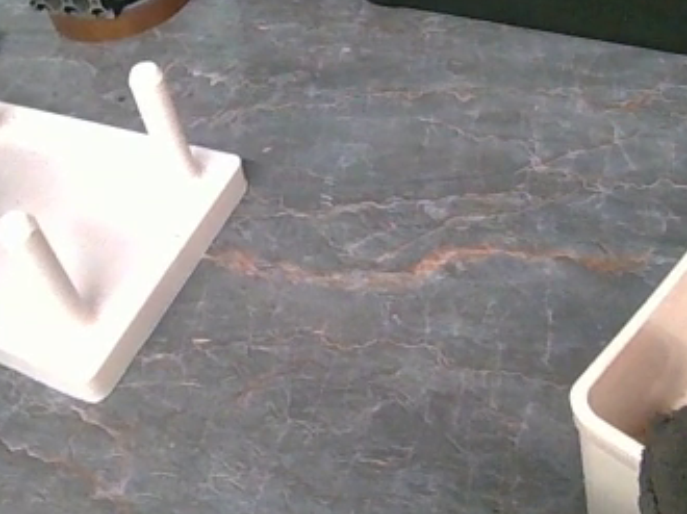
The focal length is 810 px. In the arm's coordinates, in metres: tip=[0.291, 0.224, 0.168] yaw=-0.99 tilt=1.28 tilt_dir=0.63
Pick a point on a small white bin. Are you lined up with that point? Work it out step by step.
Small white bin: at (675, 292)
Spot straight below the gripper: below the picture
Error right in the picture ≈ 0.095 m
Error up in the picture ≈ 0.083 m
Picture right, in the arm's axes = (cos(yaw), sin(yaw)) = (cos(-0.99), sin(-0.99)) = (0.549, -0.836)
Picture up, in the arm's axes = (-sin(yaw), cos(yaw)) = (0.836, 0.549)
Move = error right · picture right + error up · picture up = 0.095 · (0.549, -0.836) + 0.083 · (0.836, 0.549) = (0.122, -0.034) m
Target = tip + move = (0.291, 0.224) + (0.122, -0.034) = (0.413, 0.190) m
Distance to move = √(0.122² + (-0.034)²) = 0.127 m
Lined up (within 0.02 m)? 0.127 ≥ 0.02, so no
